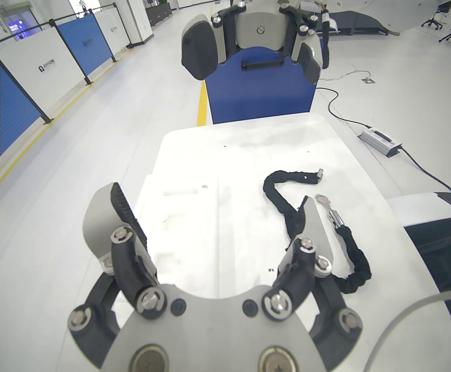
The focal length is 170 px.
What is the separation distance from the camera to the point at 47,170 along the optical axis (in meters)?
1.713

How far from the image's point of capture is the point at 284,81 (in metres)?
0.583

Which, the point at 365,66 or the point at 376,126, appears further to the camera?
the point at 365,66

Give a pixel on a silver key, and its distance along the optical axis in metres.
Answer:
[322,201], 0.387 metres

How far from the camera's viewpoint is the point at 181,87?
247.8cm

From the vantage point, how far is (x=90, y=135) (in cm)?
201.8

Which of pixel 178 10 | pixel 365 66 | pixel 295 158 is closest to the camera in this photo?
pixel 295 158

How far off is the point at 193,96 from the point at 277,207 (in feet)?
7.463

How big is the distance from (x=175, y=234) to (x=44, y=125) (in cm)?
360.2

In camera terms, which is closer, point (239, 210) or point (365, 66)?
point (239, 210)

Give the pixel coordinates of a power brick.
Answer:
(381, 141)

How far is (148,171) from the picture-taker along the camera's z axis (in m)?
1.455

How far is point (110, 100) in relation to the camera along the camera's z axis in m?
2.612

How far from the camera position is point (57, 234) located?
117.6cm

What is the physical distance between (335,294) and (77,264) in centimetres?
138.5

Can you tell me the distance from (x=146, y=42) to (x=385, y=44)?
19.809 ft

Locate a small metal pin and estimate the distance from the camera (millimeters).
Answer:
[318,174], 421 millimeters

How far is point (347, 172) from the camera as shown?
42.6cm

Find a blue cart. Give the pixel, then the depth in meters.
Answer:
(261, 87), 0.606 meters

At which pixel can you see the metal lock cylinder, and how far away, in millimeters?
(338,218), 349 millimeters

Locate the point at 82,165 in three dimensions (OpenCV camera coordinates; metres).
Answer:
(-1.358, -0.237, 1.662)

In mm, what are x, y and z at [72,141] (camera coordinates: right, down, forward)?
(-1775, -582, 2006)
